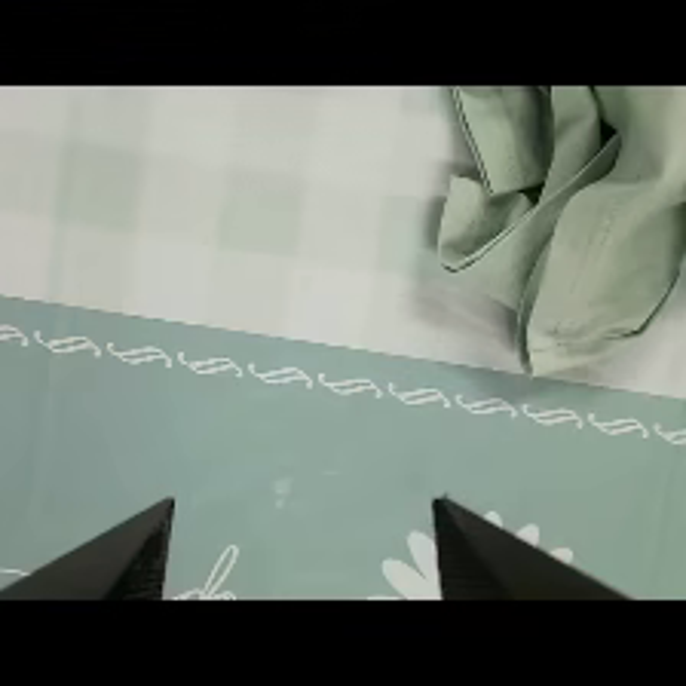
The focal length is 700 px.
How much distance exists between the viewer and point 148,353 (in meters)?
0.353

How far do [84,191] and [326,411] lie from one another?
6.40 inches

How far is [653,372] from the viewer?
365mm

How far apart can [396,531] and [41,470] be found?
18.3 cm

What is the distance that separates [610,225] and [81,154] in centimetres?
24.8

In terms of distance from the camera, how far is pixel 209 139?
348mm

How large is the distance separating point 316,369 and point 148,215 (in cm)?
11.3

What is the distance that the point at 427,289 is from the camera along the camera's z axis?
1.170ft

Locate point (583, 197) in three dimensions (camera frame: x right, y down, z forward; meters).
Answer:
(0.118, -0.076, 0.290)

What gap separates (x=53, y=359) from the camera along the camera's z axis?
351 millimetres

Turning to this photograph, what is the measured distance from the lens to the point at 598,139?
0.299 meters

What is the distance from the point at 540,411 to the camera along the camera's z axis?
36.3 cm

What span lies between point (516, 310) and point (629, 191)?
8.1 cm

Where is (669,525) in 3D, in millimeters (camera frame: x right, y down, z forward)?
(195, 75, 370)

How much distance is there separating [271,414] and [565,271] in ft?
0.509

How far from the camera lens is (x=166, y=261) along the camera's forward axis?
35.1 centimetres

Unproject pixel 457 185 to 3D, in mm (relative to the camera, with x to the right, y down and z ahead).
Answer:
(79, -98, 348)

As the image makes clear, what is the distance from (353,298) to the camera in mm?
355
